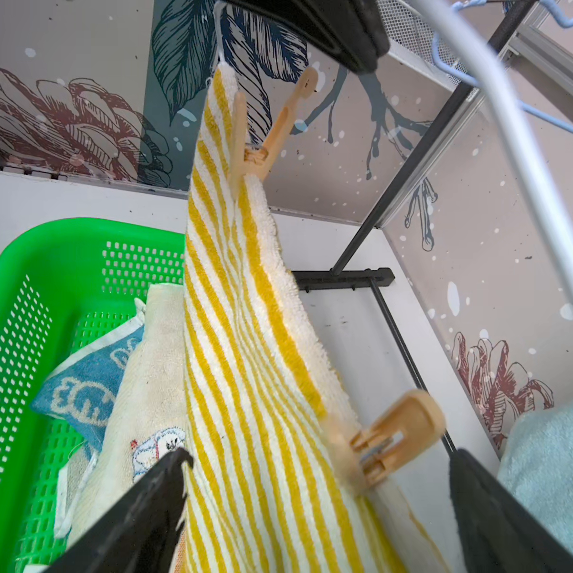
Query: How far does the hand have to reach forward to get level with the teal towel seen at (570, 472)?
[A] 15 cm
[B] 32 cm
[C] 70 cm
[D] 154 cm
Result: A
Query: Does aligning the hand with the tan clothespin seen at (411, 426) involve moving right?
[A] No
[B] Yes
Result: B
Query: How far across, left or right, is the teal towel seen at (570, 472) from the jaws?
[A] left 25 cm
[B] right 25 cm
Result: B
